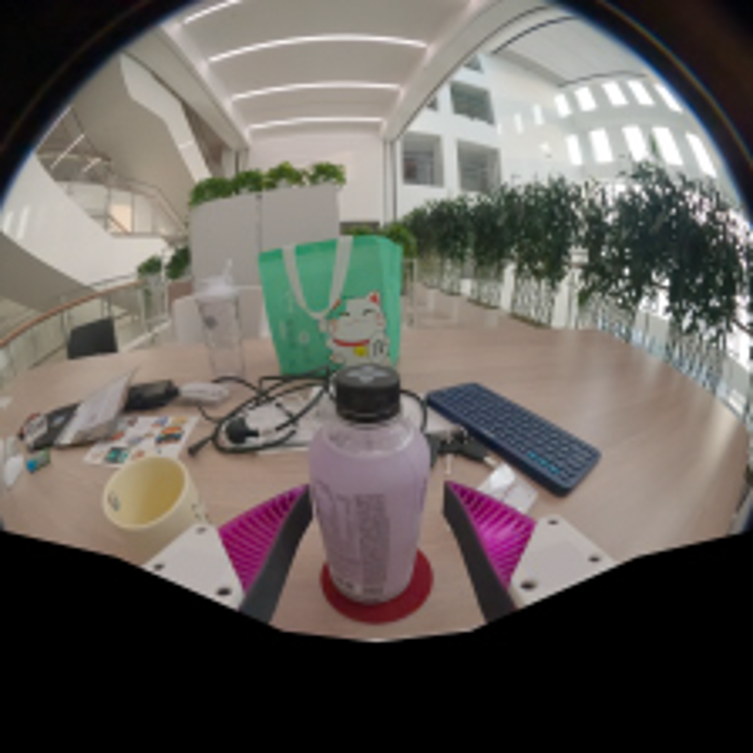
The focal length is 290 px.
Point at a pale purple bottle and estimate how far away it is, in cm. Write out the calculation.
Position in the image: (371, 465)
Edges: (310, 482), (425, 482)
Apparent size = 425 - 310 = 115 px
Real size ~ 5.2 cm
Depth = focal length * real size / apparent size = 290 * 5.2 / 115 = 13.1 cm
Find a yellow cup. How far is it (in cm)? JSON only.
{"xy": [149, 499], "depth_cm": 19.3}
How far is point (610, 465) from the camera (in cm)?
28.7
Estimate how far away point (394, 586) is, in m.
0.159
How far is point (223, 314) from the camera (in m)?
0.482
